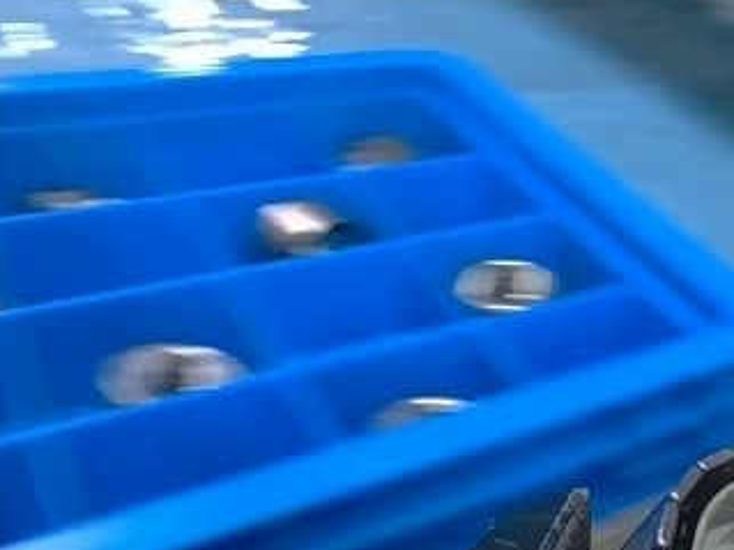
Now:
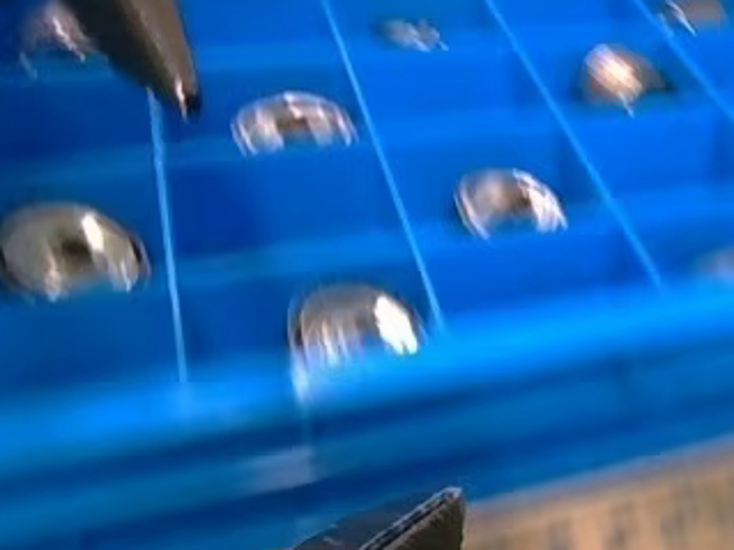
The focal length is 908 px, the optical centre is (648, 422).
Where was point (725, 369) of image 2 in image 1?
[391, 529]
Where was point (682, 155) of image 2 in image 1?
[367, 301]
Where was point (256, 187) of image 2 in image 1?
out of view
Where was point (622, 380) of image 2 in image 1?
out of view
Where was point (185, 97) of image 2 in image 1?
out of view
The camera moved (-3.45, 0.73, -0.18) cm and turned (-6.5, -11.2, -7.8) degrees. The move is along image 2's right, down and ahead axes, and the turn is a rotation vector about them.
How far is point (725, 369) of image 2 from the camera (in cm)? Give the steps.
Same point in image 1: (391, 529)
Lens distortion: small
Corrected for the turn = (391, 529) rotated by (6.5, 11.2, 7.8) degrees = (571, 401)
Parallax in x = 571 - 725 = -154 px
Pixels from centre = 571 - 648 = -77 px
Depth = (focal length * move right - pixels from centre * move ahead) / parallax = (908 * (-3.45) - (-77) * (-0.18)) / (-154) = (-3132.6 - 13.86) / (-154) = -3146.46 / (-154) = 20.4 cm
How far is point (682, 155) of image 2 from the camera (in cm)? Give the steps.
Same point in image 1: (367, 301)
Lens distortion: small
Corrected for the turn = (367, 301) rotated by (6.5, 11.2, 7.8) degrees = (573, 176)
Parallax in x = 573 - 682 = -109 px
Pixels from centre = 573 - 648 = -75 px
Depth = (focal length * move right - pixels from centre * move ahead) / parallax = (908 * (-3.45) - (-75) * (-0.18)) / (-109) = (-3132.6 - 13.5) / (-109) = -3146.1 / (-109) = 28.9 cm
